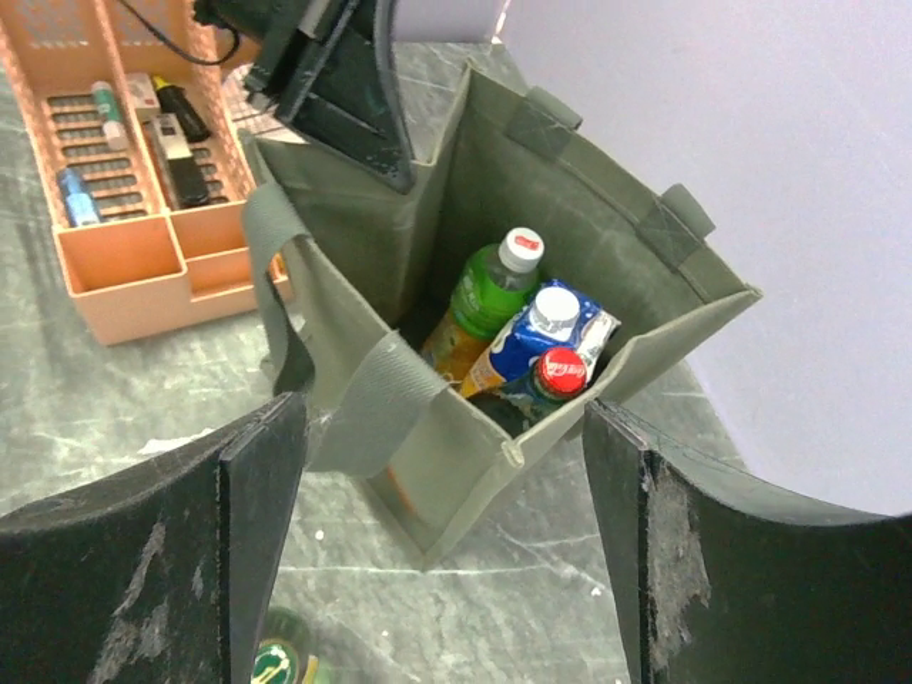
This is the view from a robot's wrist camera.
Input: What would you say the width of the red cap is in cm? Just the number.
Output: 2.6
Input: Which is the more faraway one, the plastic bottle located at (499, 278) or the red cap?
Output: plastic bottle
